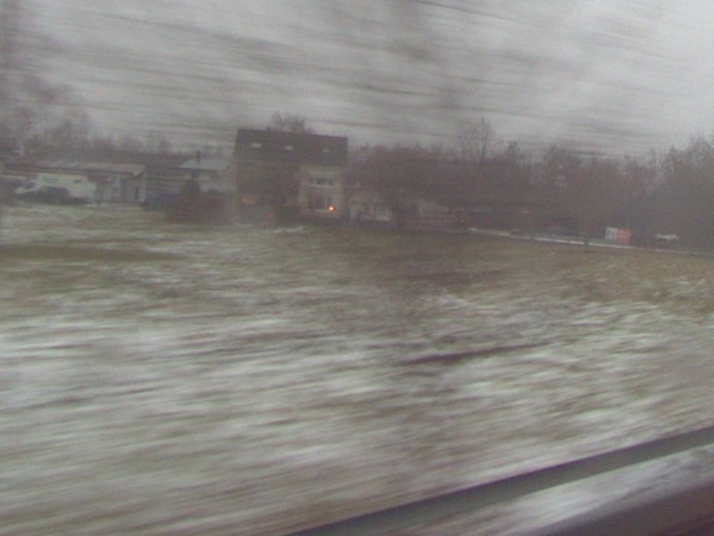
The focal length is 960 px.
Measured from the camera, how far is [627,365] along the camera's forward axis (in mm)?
21002

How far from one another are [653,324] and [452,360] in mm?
11481

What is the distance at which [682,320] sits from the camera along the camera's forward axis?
102 ft

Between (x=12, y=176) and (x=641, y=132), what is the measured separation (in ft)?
17.2

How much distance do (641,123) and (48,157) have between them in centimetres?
577

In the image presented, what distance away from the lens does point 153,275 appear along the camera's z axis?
8.45 m

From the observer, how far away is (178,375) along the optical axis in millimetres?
17523

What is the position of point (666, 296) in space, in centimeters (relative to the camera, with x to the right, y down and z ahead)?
(1315, 118, 4001)

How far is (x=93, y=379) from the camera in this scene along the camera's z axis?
664 inches

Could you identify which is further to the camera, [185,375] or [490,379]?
[490,379]

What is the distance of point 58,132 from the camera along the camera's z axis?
4312 millimetres

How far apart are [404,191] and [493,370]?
44.4 ft

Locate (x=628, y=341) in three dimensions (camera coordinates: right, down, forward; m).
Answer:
(7.21, 1.88, 25.03)

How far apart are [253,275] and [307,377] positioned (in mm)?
10202

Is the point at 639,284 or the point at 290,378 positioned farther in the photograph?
the point at 639,284

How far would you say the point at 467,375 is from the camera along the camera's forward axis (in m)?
19.0

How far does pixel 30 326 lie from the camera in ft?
71.7

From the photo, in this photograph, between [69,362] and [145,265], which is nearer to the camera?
[145,265]

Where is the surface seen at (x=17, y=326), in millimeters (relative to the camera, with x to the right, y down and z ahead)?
(-7334, 1197, 21461)

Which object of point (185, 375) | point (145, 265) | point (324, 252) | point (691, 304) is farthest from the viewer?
point (691, 304)

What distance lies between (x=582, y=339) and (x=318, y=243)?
19407mm

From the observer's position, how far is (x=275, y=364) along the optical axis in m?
19.1

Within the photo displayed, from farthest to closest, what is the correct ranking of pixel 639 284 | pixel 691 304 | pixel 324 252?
pixel 639 284, pixel 691 304, pixel 324 252
